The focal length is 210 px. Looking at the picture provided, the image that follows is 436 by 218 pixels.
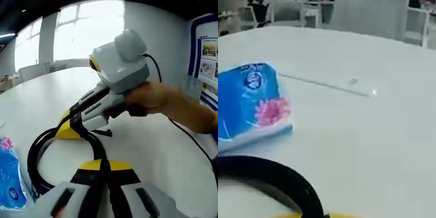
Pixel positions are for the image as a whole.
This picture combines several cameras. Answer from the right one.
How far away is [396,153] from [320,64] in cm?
28.0

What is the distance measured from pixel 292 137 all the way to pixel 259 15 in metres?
3.48

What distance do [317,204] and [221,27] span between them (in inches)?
202.99

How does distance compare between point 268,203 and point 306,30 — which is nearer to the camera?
point 268,203

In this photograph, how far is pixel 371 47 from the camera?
615 mm

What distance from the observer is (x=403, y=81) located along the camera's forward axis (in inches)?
14.44

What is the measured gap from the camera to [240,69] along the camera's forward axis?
0.628 ft

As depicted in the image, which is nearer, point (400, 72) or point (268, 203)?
point (268, 203)

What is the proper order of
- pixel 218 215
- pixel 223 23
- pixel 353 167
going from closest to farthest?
pixel 218 215 → pixel 353 167 → pixel 223 23

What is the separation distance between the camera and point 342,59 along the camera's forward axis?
0.47 metres

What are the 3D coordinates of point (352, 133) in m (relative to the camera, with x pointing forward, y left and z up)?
(0.220, -0.027, -0.025)

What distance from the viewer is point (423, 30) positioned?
7.087 feet

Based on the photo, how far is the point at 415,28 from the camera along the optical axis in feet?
7.14

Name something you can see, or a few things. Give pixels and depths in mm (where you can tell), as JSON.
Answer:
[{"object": "tissue pack", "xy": [219, 111], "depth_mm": 170}, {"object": "cable", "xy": [232, 167]}]

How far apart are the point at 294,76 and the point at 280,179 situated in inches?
9.59

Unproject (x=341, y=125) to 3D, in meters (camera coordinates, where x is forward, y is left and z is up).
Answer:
(0.232, -0.016, -0.018)

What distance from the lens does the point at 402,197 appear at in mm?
146

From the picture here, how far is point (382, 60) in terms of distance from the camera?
0.49 meters
